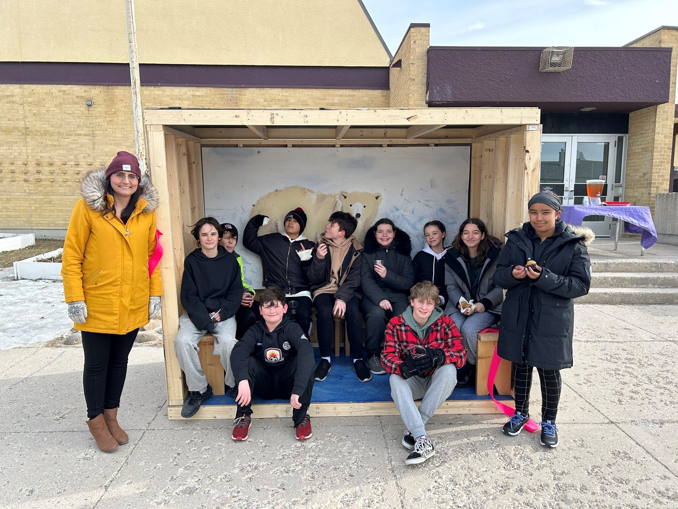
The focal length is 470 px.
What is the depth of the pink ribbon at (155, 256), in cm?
310.2
